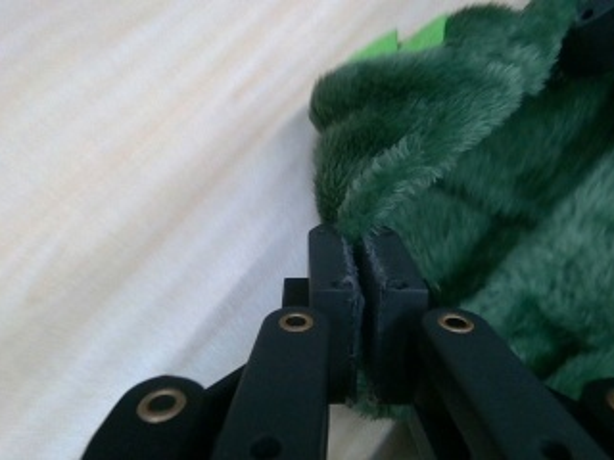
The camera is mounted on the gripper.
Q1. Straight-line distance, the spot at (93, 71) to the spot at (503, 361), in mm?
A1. 184 mm

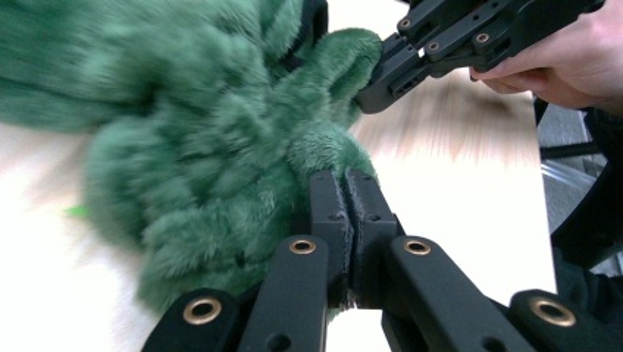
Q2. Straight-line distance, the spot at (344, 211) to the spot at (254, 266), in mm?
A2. 39 mm

